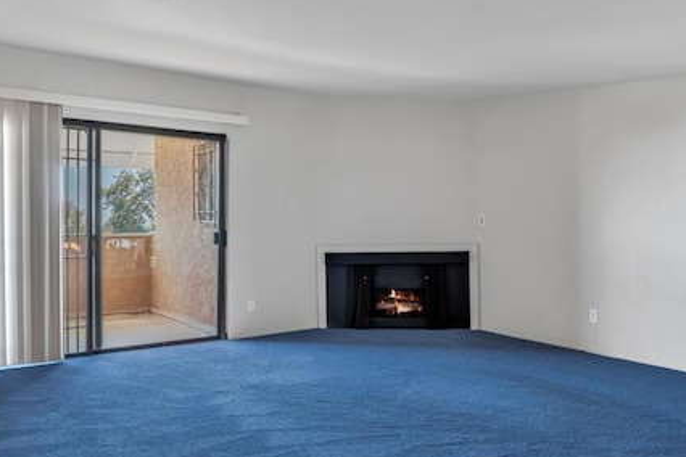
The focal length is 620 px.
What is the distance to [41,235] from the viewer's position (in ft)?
16.4

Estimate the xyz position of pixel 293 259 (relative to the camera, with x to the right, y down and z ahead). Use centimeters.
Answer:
(-50, 32, 645)

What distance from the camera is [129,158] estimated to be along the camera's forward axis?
5.67 m

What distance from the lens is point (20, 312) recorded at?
16.1 feet

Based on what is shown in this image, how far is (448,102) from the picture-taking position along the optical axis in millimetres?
6610

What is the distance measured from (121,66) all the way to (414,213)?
3182 mm

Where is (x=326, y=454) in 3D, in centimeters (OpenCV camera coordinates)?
(-8, 115, 321)

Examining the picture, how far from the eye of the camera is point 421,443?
3348 millimetres

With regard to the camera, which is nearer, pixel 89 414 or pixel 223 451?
pixel 223 451

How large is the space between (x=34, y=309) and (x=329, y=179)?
3.01m

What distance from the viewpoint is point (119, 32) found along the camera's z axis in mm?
4226

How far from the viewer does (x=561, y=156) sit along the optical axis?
582 centimetres

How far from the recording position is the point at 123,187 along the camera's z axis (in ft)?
18.5

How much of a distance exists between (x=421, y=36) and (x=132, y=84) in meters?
2.70

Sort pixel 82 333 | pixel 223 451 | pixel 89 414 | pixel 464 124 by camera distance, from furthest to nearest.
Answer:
pixel 464 124, pixel 82 333, pixel 89 414, pixel 223 451

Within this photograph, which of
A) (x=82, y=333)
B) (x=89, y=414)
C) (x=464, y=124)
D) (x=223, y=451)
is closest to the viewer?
(x=223, y=451)

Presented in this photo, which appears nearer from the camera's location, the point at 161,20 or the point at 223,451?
the point at 223,451

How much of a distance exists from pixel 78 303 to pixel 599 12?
4.55 m

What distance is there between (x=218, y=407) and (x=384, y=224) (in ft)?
10.3

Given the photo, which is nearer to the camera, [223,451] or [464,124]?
[223,451]

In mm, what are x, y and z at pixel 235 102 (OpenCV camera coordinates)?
(-1032, -1226, 6065)

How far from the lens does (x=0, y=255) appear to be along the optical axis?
483cm

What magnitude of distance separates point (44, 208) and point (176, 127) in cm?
135
